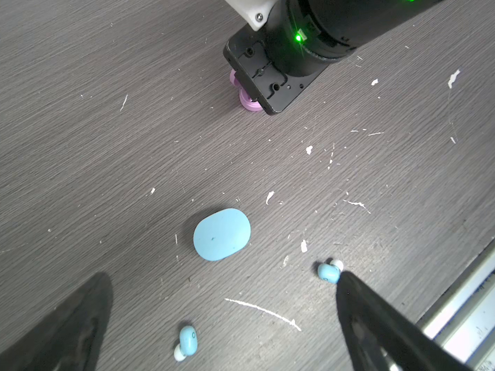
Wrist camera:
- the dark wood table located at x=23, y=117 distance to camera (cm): 29.4
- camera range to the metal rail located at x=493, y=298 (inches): 9.5
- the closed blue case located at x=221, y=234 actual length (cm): 5.9
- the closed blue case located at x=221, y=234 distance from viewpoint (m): 0.228
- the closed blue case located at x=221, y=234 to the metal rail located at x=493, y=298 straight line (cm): 28.9
